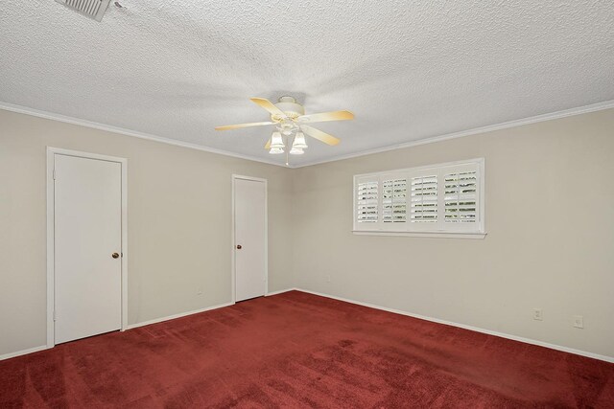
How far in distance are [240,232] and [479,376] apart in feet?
12.4

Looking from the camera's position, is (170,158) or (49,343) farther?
(170,158)

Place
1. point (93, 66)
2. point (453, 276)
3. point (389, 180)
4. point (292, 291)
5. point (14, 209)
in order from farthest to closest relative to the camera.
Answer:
point (292, 291)
point (389, 180)
point (453, 276)
point (14, 209)
point (93, 66)

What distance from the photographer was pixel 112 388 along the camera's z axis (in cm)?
241

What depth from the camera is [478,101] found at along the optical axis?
2824 mm

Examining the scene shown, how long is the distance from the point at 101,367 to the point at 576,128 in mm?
5283

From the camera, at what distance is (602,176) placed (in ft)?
9.50

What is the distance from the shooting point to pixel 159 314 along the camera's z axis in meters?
4.01

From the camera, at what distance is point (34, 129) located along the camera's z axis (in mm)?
3092

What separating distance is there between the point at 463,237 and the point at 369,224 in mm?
1416

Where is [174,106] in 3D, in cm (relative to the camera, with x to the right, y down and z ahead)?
(-135, -99, 296)

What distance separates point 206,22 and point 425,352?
345 centimetres

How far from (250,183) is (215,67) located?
3.13 m

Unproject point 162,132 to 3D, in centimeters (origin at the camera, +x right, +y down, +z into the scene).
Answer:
(-190, -95, 385)

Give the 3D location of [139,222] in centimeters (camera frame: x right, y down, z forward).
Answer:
(-221, 24, 385)

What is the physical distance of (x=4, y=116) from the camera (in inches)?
115

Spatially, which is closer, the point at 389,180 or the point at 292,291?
the point at 389,180

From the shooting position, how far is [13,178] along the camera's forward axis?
9.77 feet

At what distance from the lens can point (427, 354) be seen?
2990 mm

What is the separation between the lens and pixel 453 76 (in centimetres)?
233

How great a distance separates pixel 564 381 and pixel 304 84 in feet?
11.0

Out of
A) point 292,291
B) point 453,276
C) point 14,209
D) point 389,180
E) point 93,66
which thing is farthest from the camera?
point 292,291

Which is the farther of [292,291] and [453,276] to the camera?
[292,291]
